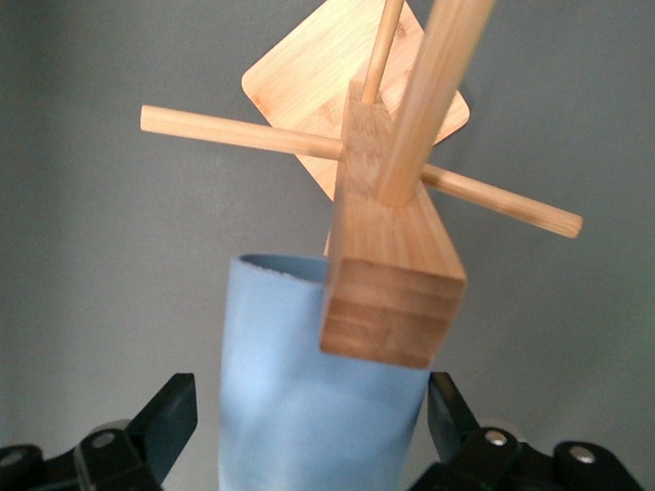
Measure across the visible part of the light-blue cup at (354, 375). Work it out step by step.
Real span ≈ 6.8 cm
Edge pixels: (221, 372), (428, 378)
Span in the image = √((428 − 221)² + (378 − 372)²) = 207 px
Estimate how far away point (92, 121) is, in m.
0.405
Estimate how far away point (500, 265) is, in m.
0.460
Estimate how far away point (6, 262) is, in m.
0.495
